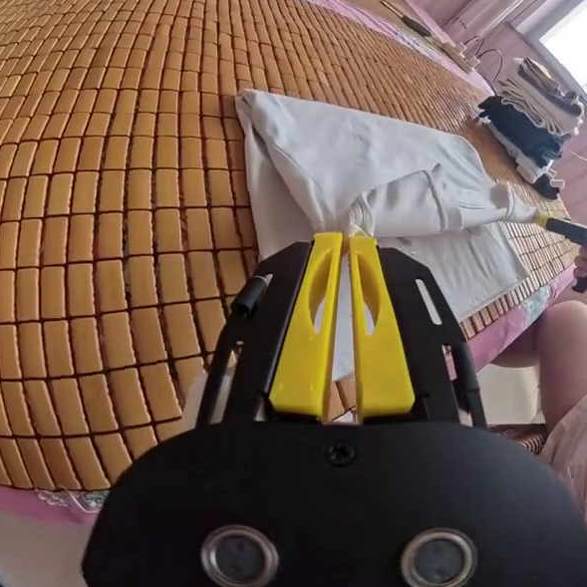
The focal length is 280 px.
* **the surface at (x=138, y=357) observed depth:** 20.3 cm.
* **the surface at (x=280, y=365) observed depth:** 7.6 cm.
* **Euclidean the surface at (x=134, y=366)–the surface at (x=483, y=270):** 48.9 cm.
